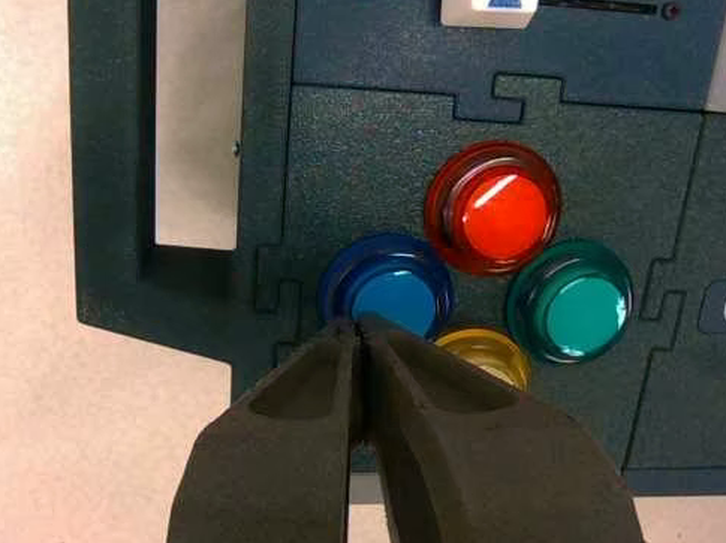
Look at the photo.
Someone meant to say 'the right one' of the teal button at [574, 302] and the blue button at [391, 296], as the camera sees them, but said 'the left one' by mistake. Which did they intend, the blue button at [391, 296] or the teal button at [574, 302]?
The teal button.
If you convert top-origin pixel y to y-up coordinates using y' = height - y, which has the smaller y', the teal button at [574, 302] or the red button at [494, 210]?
The teal button.
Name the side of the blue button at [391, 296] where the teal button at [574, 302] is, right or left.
Right.
